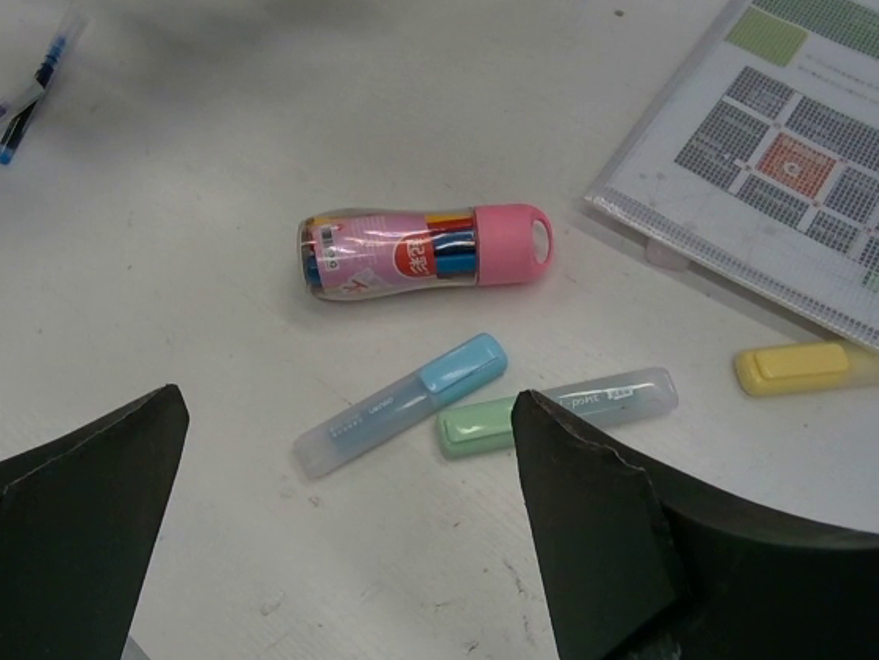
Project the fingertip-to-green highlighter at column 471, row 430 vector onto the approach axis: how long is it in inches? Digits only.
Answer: 2.9
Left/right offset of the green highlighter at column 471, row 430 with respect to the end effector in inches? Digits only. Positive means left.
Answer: -2.1
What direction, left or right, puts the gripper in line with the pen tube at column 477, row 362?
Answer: right
